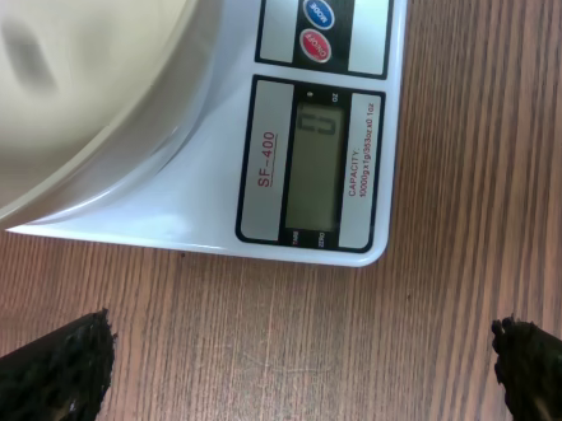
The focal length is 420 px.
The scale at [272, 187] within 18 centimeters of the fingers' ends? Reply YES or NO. YES.
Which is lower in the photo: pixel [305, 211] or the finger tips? The finger tips.
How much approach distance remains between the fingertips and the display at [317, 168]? About 8.4 centimeters.
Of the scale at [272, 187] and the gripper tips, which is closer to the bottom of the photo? The gripper tips.
